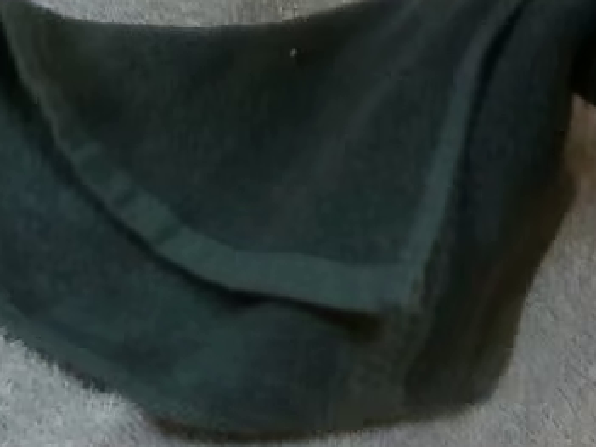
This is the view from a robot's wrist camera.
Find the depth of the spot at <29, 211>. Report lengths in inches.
Around 12.8 in

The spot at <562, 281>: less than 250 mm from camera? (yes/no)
No

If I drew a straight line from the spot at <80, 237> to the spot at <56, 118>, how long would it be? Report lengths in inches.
Around 1.6 in

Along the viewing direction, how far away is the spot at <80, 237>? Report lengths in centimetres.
Around 32.5 cm

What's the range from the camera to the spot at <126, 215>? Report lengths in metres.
Around 0.325 m

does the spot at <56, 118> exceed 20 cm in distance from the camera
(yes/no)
Yes

